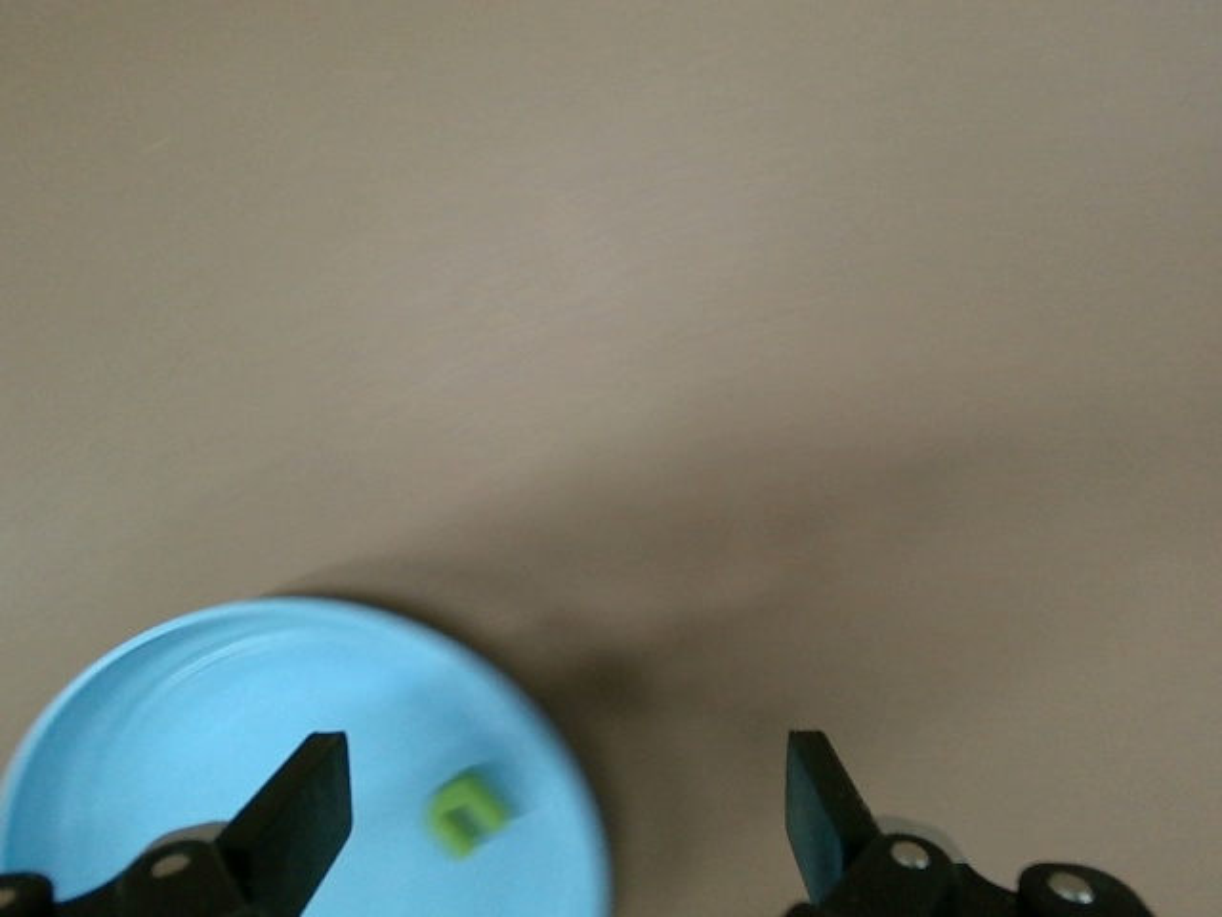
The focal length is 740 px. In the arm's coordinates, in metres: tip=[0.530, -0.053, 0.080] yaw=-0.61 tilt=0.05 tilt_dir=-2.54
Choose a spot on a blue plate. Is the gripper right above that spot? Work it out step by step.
Blue plate: pixel (155, 746)
Spot straight below the gripper: (591, 612)
Error right in the picture: about -0.153 m
Error up in the picture: about -0.045 m
Picture right, in the arm's axes = (cos(yaw), sin(yaw)) = (cos(-0.61), sin(-0.61)) = (0.820, -0.573)
Picture up, in the arm's axes = (-sin(yaw), cos(yaw)) = (0.573, 0.820)
Move = error right * picture right + error up * picture up = -0.153 * (0.820, -0.573) + (-0.045) * (0.573, 0.820) = (-0.151, 0.051) m
Goal = tip + move = (0.530, -0.053) + (-0.151, 0.051) = (0.379, -0.002) m
Length of the move = sqrt((-0.151)^2 + 0.051^2) = 0.159 m
Lined up (within 0.02 m)? 0.159 >= 0.02, so no
